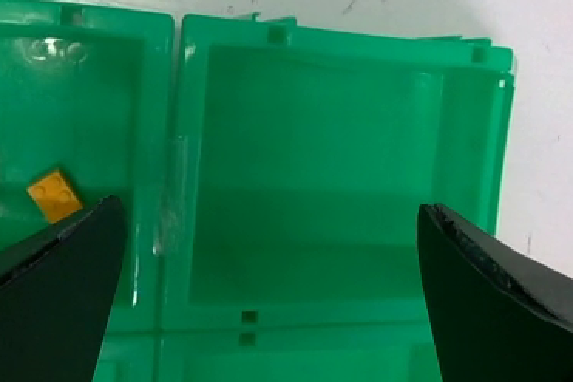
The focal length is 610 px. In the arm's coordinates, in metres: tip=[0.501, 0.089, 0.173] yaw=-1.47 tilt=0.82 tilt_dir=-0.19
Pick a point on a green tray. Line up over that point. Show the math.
Green tray: pixel (172, 152)
Spot straight below the gripper: (192, 142)
Offset right in the image: about -0.017 m
Offset up in the image: about 0.006 m
Image right, in the arm's axes = (cos(yaw), sin(yaw)) = (cos(-1.47), sin(-1.47)) = (0.101, -0.995)
Image up, in the arm's axes = (-sin(yaw), cos(yaw)) = (0.995, 0.101)
Move = offset right * image right + offset up * image up = -0.017 * (0.101, -0.995) + 0.006 * (0.995, 0.101) = (0.004, 0.018) m
New position = tip + move = (0.501, 0.089) + (0.004, 0.018) = (0.505, 0.107) m
Length of the move = sqrt(0.004^2 + 0.018^2) = 0.018 m
Lined up already (within 0.02 m)? 0.018 < 0.02, so yes
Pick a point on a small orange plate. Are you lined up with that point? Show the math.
Small orange plate: pixel (53, 194)
Spot straight below the gripper: (192, 142)
Offset right in the image: about -0.065 m
Offset up in the image: about -0.021 m
Image right, in the arm's axes = (cos(yaw), sin(yaw)) = (cos(-1.47), sin(-1.47)) = (0.101, -0.995)
Image up, in the arm's axes = (-sin(yaw), cos(yaw)) = (0.995, 0.101)
Move = offset right * image right + offset up * image up = -0.065 * (0.101, -0.995) + (-0.021) * (0.995, 0.101) = (-0.027, 0.063) m
New position = tip + move = (0.501, 0.089) + (-0.027, 0.063) = (0.474, 0.152) m
Length of the move = sqrt((-0.027)^2 + 0.063^2) = 0.069 m
Lined up (within 0.02 m)? 0.069 >= 0.02, so no
